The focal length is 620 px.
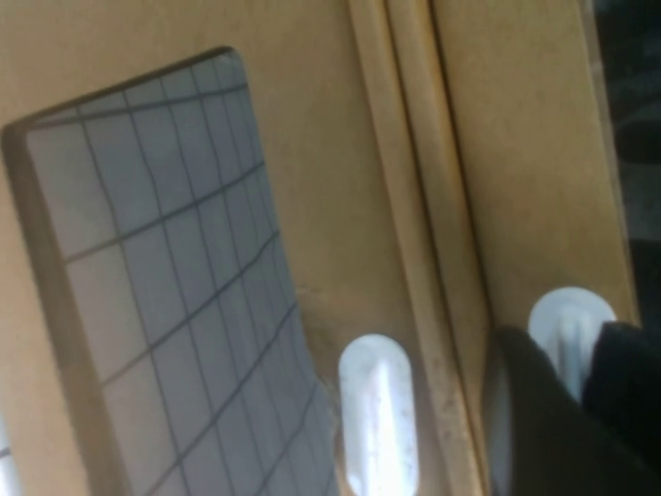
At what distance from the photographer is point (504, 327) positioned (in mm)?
115

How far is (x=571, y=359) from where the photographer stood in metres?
0.108

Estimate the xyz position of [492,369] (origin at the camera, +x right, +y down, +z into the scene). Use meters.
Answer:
(0.030, 0.020, 0.111)

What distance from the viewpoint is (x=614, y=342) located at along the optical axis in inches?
4.21

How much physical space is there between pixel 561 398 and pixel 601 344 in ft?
0.108

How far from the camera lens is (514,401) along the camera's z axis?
82 millimetres

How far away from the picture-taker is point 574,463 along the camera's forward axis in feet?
0.198

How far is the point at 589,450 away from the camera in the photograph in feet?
0.213

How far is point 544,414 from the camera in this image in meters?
0.076

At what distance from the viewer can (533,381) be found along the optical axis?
3.41 inches

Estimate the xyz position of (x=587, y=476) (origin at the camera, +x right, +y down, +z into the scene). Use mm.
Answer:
(23, 20, 56)
